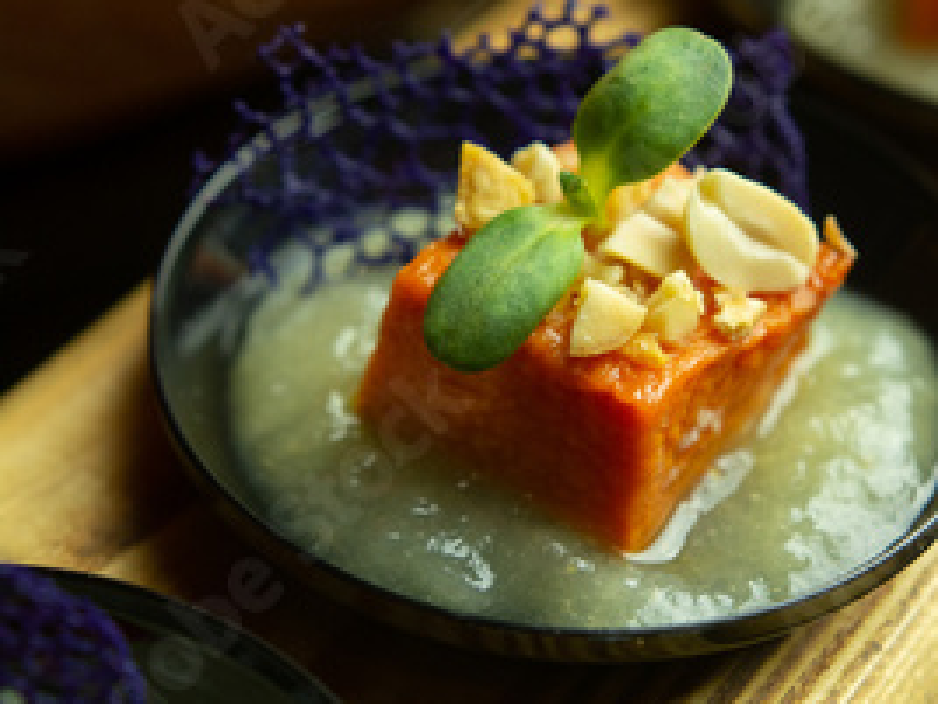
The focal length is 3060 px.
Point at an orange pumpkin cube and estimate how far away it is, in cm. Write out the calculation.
Location: (593, 404)
Endpoints: (358, 411), (775, 387)
Size in the image = √((775 - 358)² + (411 - 387)²) = 418 px
Physical size ≈ 4.3 cm
Distance from the camera = focal length × physical size / size in the image = 3060 × 4.3 / 418 = 31.5 cm
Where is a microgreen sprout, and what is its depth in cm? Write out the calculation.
Location: (558, 229)
Endpoints: (439, 359), (712, 40)
Size in the image = √((712 - 439)² + (359 - 40)²) = 420 px
Physical size ≈ 4.2 cm
Distance from the camera = focal length × physical size / size in the image = 3060 × 4.2 / 420 = 30.6 cm
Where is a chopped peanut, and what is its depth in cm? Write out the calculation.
Location: (747, 232)
Endpoints: (691, 194), (806, 274)
Size in the image = √((806 - 691)² + (274 - 194)²) = 140 px
Physical size ≈ 1.5 cm
Distance from the camera = focal length × physical size / size in the image = 3060 × 1.5 / 140 = 32.8 cm
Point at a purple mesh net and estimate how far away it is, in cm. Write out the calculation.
Location: (453, 99)
Endpoints: (201, 162), (789, 78)
Size in the image = √((789 - 201)² + (162 - 78)²) = 594 px
Physical size ≈ 7.0 cm
Distance from the camera = focal length × physical size / size in the image = 3060 × 7.0 / 594 = 36.1 cm
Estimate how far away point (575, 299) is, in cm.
30.9
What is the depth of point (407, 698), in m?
0.31
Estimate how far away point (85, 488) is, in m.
0.33
